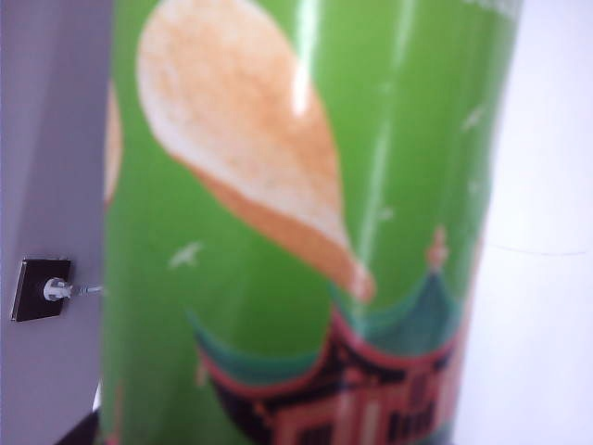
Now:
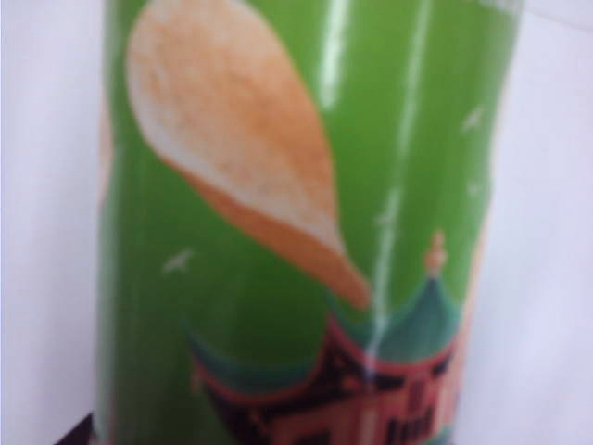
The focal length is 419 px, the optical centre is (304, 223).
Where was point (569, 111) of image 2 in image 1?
[529, 294]
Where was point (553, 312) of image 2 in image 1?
[545, 417]
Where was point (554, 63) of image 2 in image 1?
[514, 268]
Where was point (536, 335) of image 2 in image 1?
[537, 432]
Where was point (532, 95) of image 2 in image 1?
[504, 286]
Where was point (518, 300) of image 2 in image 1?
[520, 409]
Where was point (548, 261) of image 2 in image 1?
[535, 384]
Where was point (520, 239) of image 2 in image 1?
[514, 370]
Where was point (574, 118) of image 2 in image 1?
[533, 297]
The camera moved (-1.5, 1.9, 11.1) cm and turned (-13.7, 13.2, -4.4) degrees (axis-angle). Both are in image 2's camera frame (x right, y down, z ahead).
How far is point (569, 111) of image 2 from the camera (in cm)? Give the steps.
Same point in image 1: (529, 294)
Lens distortion: small
Without the rotation = (529, 294) rotated by (13.7, -13.2, 4.4) degrees = (412, 203)
Parallax in x = 412 - 569 = -157 px
Pixels from centre = 412 - 304 = 108 px
Depth = (focal length · move right - pixels from centre · move ahead) / parallax = (419 · (-1.5) - 108 · 11.1) / (-157) = (-628.5 - 1198.8) / (-157) = -1827.3 / (-157) = 11.6 cm
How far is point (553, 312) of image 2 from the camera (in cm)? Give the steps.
Same point in image 1: (545, 417)
Lens distortion: small
Without the rotation = (545, 417) rotated by (13.7, -13.2, 4.4) degrees = (408, 305)
Parallax in x = 408 - 553 = -145 px
Pixels from centre = 408 - 304 = 104 px
Depth = (focal length · move right - pixels from centre · move ahead) / parallax = (419 · (-1.5) - 104 · 11.1) / (-145) = (-628.5 - 1154.4) / (-145) = -1782.9 / (-145) = 12.3 cm
